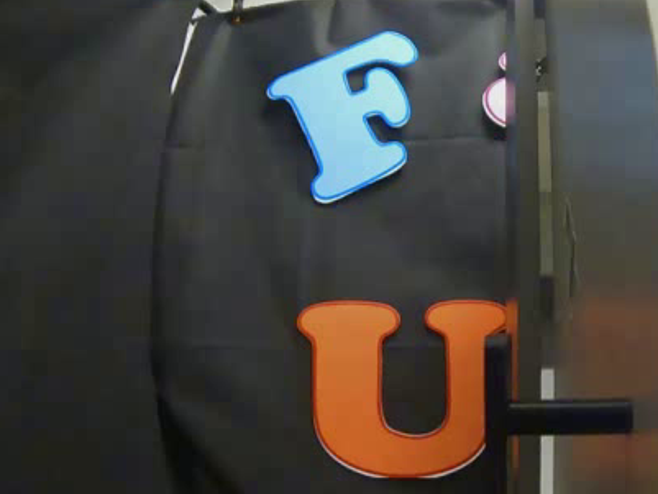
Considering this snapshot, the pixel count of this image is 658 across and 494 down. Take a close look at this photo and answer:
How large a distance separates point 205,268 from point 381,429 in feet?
1.312

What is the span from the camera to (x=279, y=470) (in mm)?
755

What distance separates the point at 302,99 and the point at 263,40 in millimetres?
200

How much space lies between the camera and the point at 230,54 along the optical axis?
962mm

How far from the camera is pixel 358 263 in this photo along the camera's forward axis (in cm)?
80.7

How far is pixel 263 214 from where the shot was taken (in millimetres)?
856

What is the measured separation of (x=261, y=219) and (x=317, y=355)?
10.31 inches

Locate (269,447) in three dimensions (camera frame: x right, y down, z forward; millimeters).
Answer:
(-108, 341, 766)

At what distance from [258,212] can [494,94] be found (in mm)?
440

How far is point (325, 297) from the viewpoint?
80.5 centimetres

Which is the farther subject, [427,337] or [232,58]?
[232,58]

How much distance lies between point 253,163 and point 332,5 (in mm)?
401

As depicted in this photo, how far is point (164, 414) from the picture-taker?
0.801 m

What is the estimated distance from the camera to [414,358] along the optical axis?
2.465ft

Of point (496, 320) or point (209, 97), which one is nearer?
point (496, 320)

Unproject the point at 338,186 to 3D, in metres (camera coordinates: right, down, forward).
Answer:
(0.012, -0.110, 0.845)

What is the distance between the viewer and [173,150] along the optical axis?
2.965 feet

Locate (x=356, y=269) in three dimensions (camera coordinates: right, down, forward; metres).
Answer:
(0.043, 0.040, 0.805)

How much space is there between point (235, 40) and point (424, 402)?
843 mm

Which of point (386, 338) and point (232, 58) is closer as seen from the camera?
point (386, 338)

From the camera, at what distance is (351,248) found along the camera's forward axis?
0.815 metres
